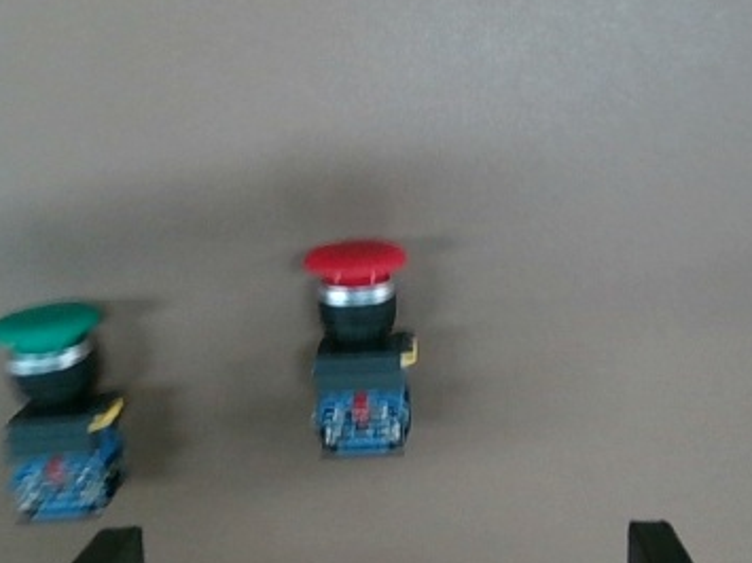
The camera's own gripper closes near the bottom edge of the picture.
### The green button @ column 56, row 411: nearer than 49 cm to the end effector's fingertips?
Yep

### Would the gripper still be short of the red button @ column 359, row 346 after advancing 40 cm in the direction it points?
Nope

### Must the end effector translate rightward to align with the red button @ column 359, row 346?
Nope

